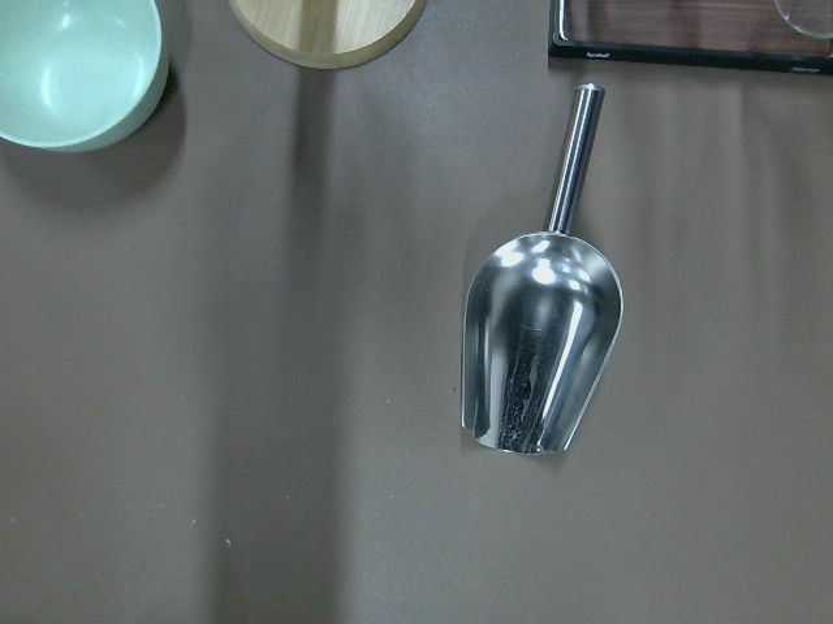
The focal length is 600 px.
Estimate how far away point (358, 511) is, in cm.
40.6
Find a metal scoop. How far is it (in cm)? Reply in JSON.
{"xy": [544, 295], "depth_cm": 38.0}
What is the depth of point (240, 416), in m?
0.41
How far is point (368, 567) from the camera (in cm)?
40.3
